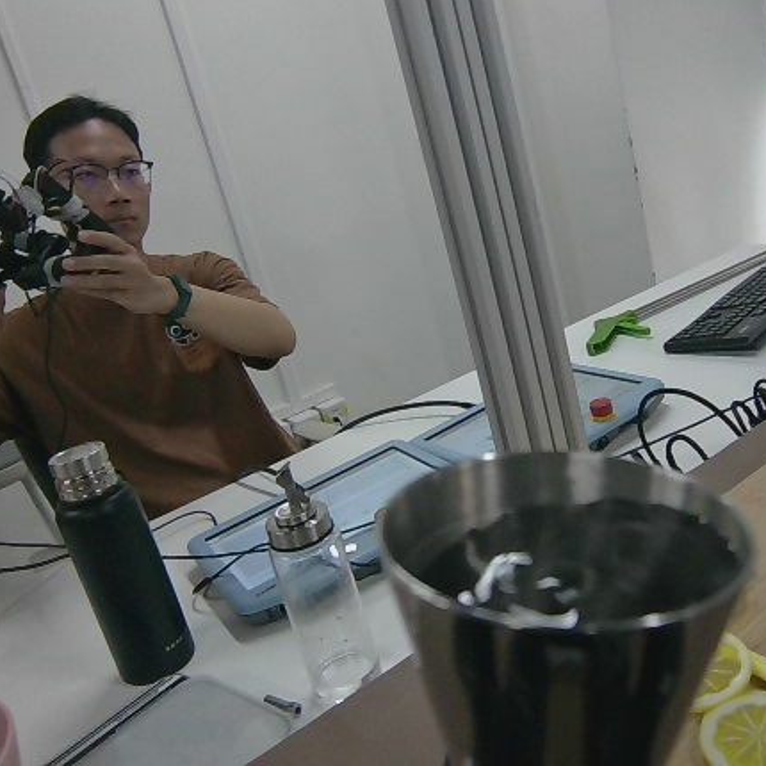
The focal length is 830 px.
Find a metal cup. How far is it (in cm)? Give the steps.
Location: (592, 684)
Opposite edges: (401, 609), (729, 609)
Size in the image = 729 − 401 = 328 px
True size ≈ 7.2 cm
Depth = focal length × true size ÷ size in the image = 830 × 7.2 ÷ 328 = 18.2 cm
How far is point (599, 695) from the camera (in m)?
0.168
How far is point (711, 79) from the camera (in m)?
2.649
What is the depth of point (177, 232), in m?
2.330
